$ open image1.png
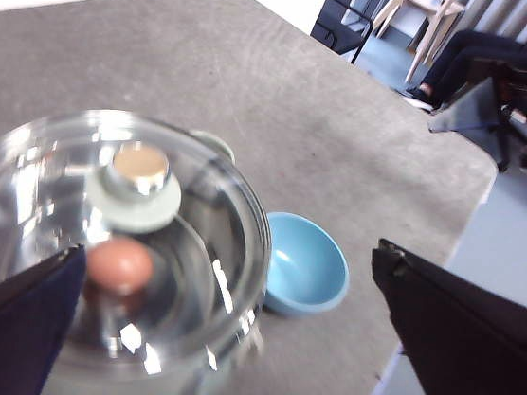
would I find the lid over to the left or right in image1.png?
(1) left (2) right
1
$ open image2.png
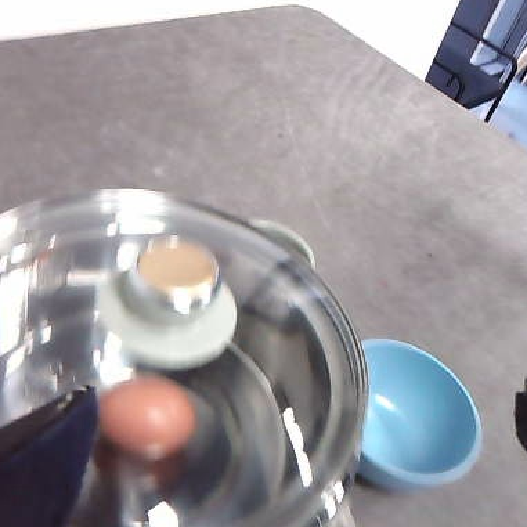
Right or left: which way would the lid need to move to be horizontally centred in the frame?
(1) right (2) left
1
